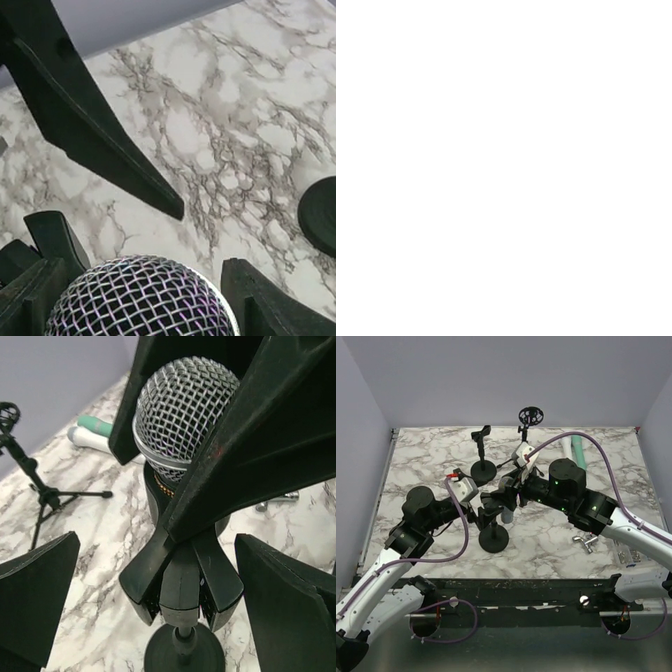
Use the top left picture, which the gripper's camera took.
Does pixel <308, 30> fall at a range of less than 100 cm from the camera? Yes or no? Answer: yes
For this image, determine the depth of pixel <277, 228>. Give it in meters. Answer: approximately 0.530 m
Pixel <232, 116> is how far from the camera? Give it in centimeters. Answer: approximately 63.1 cm
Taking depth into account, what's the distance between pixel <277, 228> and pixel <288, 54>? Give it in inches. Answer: approximately 11.9 in
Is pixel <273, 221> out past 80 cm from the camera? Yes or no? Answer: no
